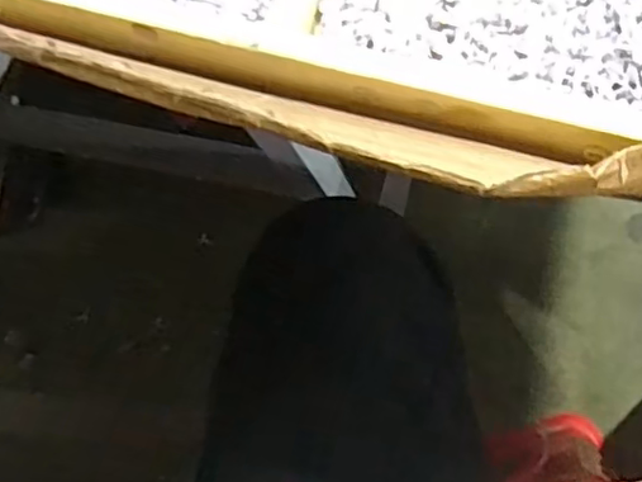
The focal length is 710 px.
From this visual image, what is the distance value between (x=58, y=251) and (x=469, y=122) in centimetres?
98.6

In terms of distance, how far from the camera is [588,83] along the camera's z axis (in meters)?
0.232

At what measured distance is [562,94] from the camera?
233mm

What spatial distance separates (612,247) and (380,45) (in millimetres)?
804

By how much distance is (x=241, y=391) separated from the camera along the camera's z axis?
0.466 m

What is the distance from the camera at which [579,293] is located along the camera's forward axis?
3.108ft

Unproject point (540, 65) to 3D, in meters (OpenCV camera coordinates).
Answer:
(0.077, -0.061, 0.236)

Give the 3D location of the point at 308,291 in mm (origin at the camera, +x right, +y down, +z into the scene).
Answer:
(-5, 31, 493)

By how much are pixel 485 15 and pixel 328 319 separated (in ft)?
0.913

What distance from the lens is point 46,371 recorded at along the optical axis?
1106 millimetres

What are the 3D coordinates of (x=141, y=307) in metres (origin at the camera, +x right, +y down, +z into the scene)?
(-0.242, 0.086, 1.106)

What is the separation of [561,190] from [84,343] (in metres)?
0.995

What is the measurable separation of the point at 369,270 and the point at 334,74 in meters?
0.267

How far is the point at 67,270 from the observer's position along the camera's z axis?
1132 millimetres

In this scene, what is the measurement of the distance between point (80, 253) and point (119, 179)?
116 millimetres

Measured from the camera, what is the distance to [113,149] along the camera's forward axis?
1118 mm

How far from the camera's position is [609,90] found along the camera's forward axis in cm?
23.1

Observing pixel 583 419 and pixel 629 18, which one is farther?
pixel 583 419

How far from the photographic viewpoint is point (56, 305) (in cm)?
112.7
